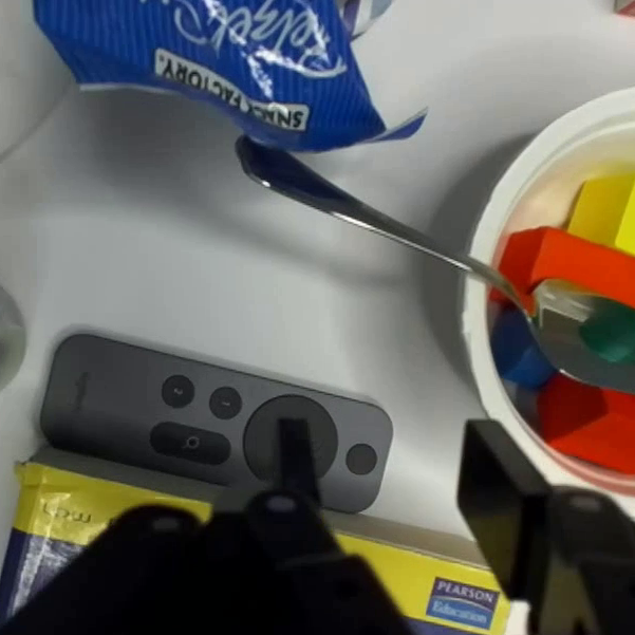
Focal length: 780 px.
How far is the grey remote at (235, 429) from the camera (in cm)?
31.7
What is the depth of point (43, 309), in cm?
30.7
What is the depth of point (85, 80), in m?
0.17
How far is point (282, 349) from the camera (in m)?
0.32
